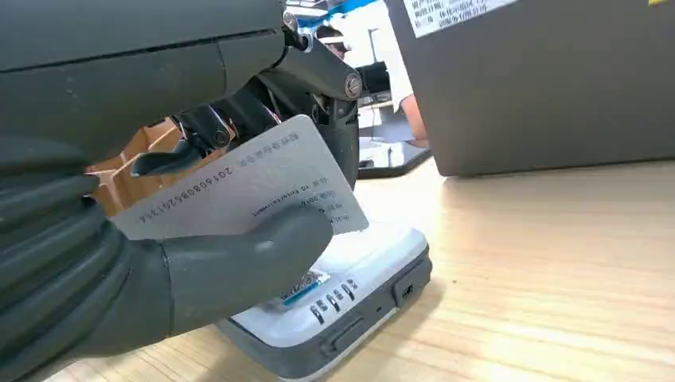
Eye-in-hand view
So which is further, pixel (x=394, y=279) or pixel (x=280, y=355)?
pixel (x=394, y=279)

Could you tell me how far apart pixel (x=418, y=155) and the sensor at (x=350, y=298) really are in cm?
34.7

which of pixel (x=418, y=155) and the sensor at (x=350, y=298) does the camera see from farther away
pixel (x=418, y=155)

What distance is pixel (x=357, y=341) from the camera at in cm?
12.8

Any idea how far pixel (x=280, y=355) is from pixel (x=394, y=279) in cm?
5.3

From pixel (x=278, y=352), how far is pixel (x=357, y=341) in cm?
3.0

Could you check if pixel (x=278, y=352) is closer to the camera than 20 centimeters?
Yes

I want to know how far pixel (x=332, y=333) is from the camera. (in cm)
12.1

